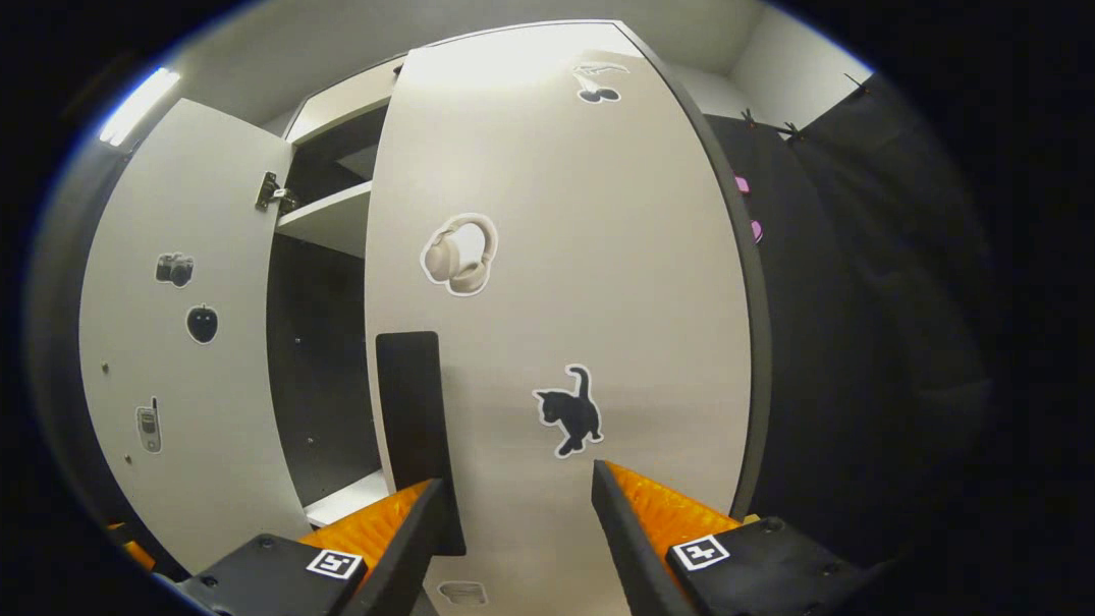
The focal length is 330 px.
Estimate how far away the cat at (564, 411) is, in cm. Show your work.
True size ≈ 3.3 cm
Edges: (541, 418), (594, 404)
Apparent size = √((594 − 541)² + (418 − 404)²) = 55 px
Depth = focal length × true size / apparent size = 330 × 3.3 / 55 = 19.8 cm
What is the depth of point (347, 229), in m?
0.387
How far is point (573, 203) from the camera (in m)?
0.188
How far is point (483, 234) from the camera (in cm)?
19.6
